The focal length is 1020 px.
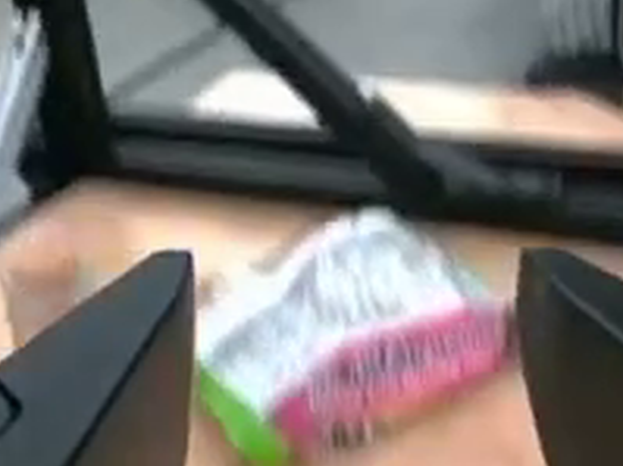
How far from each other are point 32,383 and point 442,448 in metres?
0.32

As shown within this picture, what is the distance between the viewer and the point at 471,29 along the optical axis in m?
3.00

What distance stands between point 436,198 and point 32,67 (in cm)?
24.3

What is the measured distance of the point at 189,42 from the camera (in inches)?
127.04

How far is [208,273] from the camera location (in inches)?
20.13

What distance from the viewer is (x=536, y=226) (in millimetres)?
500

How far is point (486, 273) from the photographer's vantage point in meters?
0.48

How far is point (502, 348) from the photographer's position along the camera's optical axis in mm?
411

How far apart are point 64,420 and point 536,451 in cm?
32.8

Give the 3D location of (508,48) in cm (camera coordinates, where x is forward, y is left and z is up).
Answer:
(280.7, -54.4, 51.7)

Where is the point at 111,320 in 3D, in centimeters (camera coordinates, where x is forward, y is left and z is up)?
(8.6, 1.7, -0.7)

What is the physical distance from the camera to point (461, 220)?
20.28 inches

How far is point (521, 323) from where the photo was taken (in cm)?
10.9

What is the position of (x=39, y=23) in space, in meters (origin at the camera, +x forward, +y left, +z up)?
(0.570, 0.159, 0.122)

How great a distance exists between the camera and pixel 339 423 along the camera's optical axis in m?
0.37
